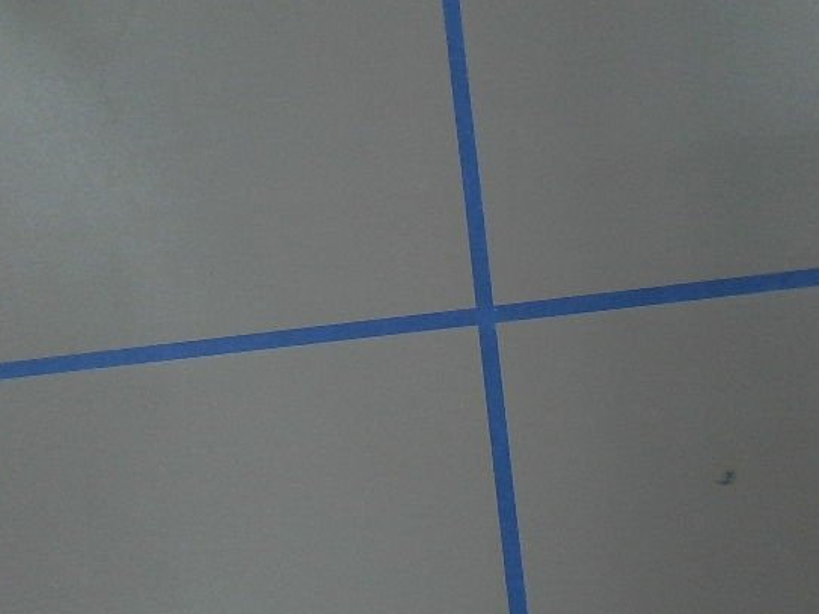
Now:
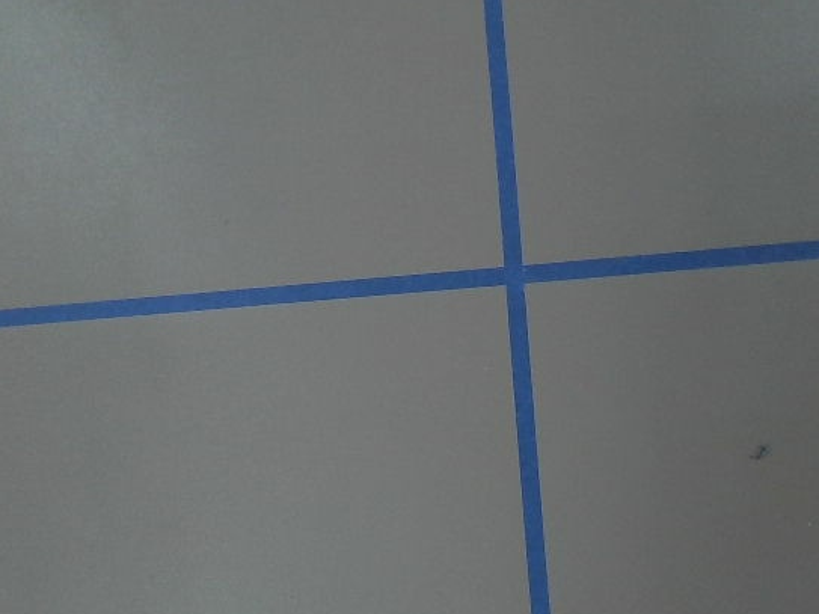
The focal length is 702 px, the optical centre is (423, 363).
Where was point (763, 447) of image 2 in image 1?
[730, 472]
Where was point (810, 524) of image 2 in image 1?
[778, 545]
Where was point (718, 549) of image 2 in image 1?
[691, 573]
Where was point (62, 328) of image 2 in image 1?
[57, 379]
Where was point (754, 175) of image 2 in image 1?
[709, 214]
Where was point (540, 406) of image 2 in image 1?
[515, 439]
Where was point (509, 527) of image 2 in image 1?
[489, 557]
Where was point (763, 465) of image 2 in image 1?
[731, 489]
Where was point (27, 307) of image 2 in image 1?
[23, 359]
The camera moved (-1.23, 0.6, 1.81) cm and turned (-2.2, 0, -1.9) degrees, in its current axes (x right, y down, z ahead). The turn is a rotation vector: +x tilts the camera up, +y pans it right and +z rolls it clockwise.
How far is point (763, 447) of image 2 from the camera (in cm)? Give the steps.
Same point in image 1: (730, 472)
Lens distortion: small
Corrected for the turn = (730, 472) rotated by (2.2, 0, 1.9) degrees = (725, 455)
Parallax in x = 725 - 763 = -38 px
Pixels from centre = 725 - 423 = 302 px
Depth = (focal length * move right - pixels from centre * move ahead) / parallax = (702 * (-1.23) - 302 * 1.81) / (-38) = (-863.46 - 546.62) / (-38) = -1410.08 / (-38) = 37.1 cm
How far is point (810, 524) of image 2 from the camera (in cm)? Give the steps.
Same point in image 1: (778, 545)
Lens distortion: small
Corrected for the turn = (778, 545) rotated by (2.2, 0, 1.9) degrees = (769, 528)
Parallax in x = 769 - 810 = -41 px
Pixels from centre = 769 - 423 = 346 px
Depth = (focal length * move right - pixels from centre * move ahead) / parallax = (702 * (-1.23) - 346 * 1.81) / (-41) = (-863.46 - 626.26) / (-41) = -1489.72 / (-41) = 36.3 cm
